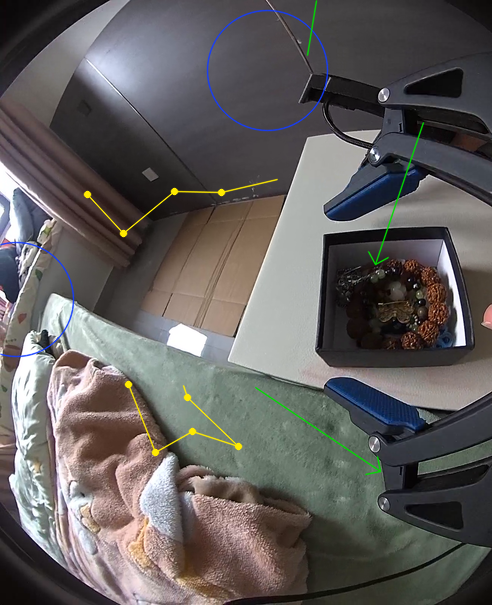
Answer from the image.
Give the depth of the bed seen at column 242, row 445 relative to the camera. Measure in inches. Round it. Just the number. 8
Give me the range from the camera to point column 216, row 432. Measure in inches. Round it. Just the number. 8
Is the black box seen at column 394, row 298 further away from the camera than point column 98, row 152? Nope
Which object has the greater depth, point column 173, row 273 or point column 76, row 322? point column 173, row 273
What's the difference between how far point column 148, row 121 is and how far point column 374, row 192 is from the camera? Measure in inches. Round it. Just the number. 25
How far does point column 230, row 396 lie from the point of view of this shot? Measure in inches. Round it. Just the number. 9
